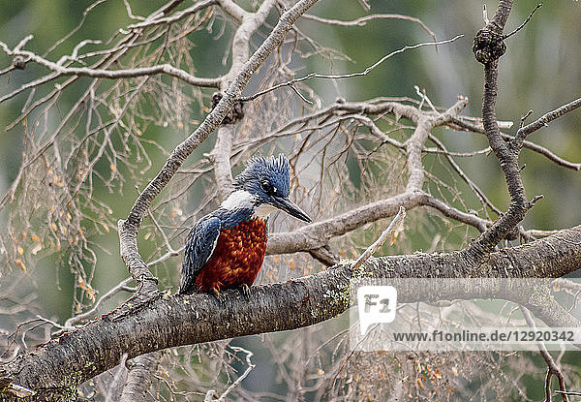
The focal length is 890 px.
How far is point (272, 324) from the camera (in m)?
1.696
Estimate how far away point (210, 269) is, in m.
1.772
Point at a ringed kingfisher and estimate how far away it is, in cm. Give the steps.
Position in the image: (237, 230)
Opposite edges: (189, 293), (286, 158)
Size in the image = sqrt((286 - 189)^2 + (293 - 158)^2) = 166 px
Physical size: about 33.5 cm
Distance from the camera = focal length * physical size / size in the image = 890 * 33.5 / 166 = 179.6 cm
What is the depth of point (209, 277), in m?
1.773
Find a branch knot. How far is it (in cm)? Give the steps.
Position in the image: (489, 44)
Opposite edges: (482, 63), (495, 23)
Size in the image = sqrt((495 - 482)^2 + (63 - 23)^2) = 42 px
Physical size: about 8.0 cm
Distance from the camera = focal length * physical size / size in the image = 890 * 8.0 / 42 = 169.5 cm
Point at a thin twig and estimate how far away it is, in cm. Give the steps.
Position in the image: (346, 76)
Opposite edges: (239, 99), (462, 35)
Size in the image = sqrt((462 - 239)^2 + (99 - 35)^2) = 232 px
Physical size: about 44.5 cm
Distance from the camera = focal length * physical size / size in the image = 890 * 44.5 / 232 = 170.7 cm
